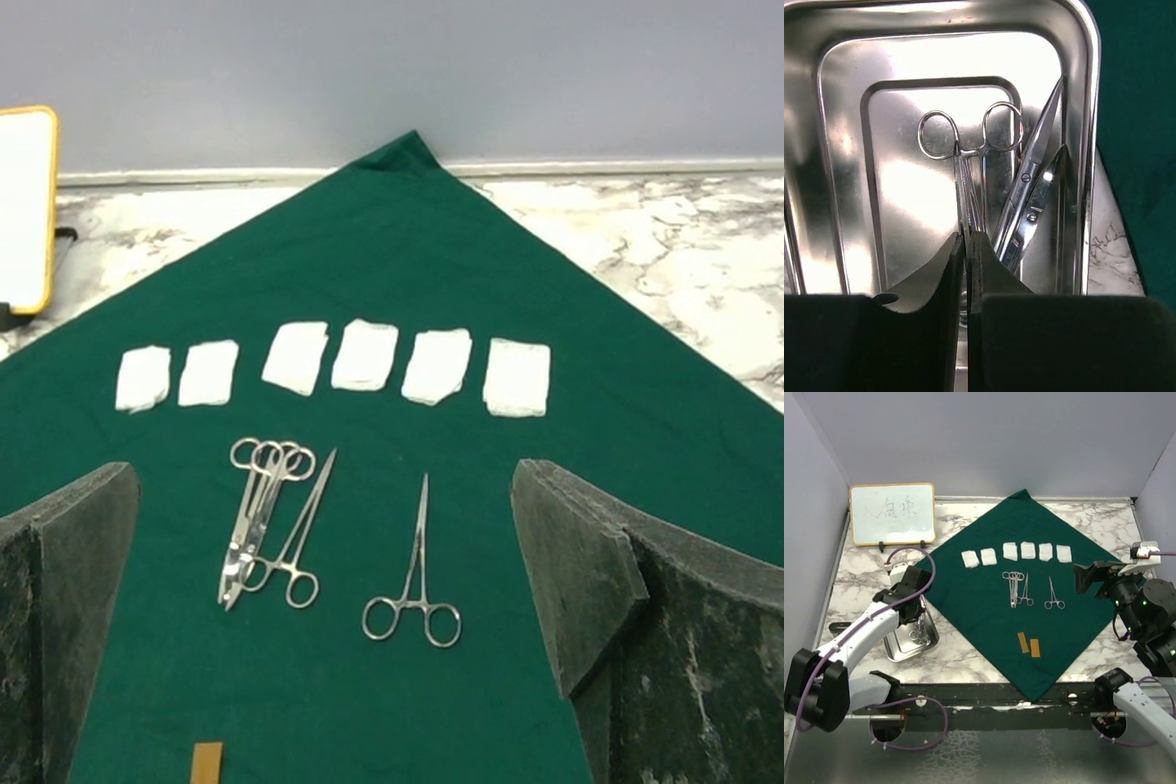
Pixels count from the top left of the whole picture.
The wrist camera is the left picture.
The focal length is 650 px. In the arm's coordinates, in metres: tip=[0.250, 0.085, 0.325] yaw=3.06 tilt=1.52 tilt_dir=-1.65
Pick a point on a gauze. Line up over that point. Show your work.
Gauze: pixel (365, 353)
Going straight down, the gripper lands at: (432, 716)
Gap right in the picture: about -0.032 m
Gap up in the picture: about 0.289 m
Picture right, in the arm's axes = (cos(yaw), sin(yaw)) = (cos(3.06), sin(3.06)) = (-0.997, 0.082)
Picture up, in the arm's axes = (-sin(yaw), cos(yaw)) = (-0.082, -0.997)
Move = gap right * picture right + gap up * picture up = -0.032 * (-0.997, 0.082) + 0.289 * (-0.082, -0.997) = (0.008, -0.291) m
New position = tip + move = (0.250, 0.085) + (0.008, -0.291) = (0.258, -0.206) m
Length of the move = sqrt(0.008^2 + (-0.291)^2) = 0.291 m
Lined up to begin with (within 0.02 m)? 0.291 >= 0.02, so no
